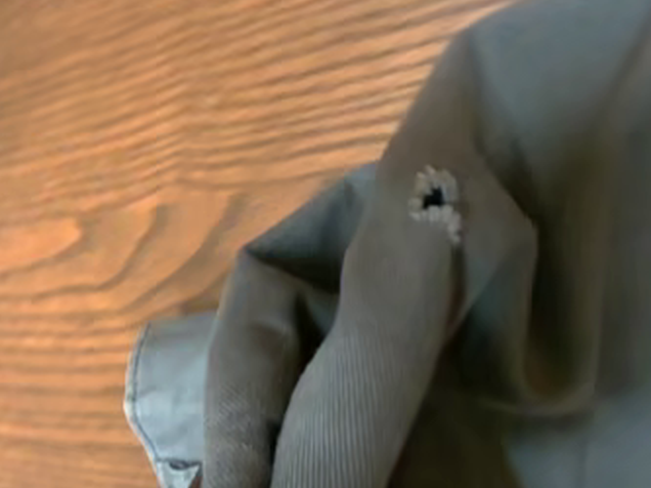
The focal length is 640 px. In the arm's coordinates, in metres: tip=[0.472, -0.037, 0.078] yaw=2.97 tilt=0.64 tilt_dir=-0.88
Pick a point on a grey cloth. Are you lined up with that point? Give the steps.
Grey cloth: at (591, 295)
Going straight down, the gripper lands at: (434, 350)
Offset right in the picture ~ 0.037 m
Offset up in the picture ~ 0.020 m
Picture right, in the arm's axes = (cos(yaw), sin(yaw)) = (cos(2.97), sin(2.97)) = (-0.985, 0.171)
Picture up, in the arm's axes = (-sin(yaw), cos(yaw)) = (-0.171, -0.985)
Move = offset right * picture right + offset up * picture up = 0.037 * (-0.985, 0.171) + 0.020 * (-0.171, -0.985) = (-0.040, -0.013) m
Target = tip + move = (0.472, -0.037) + (-0.040, -0.013) = (0.432, -0.050) m
Length of the move = sqrt((-0.040)**2 + (-0.013)**2) = 0.042 m
Lined up (within 0.02 m)? 0.042 >= 0.02, so no
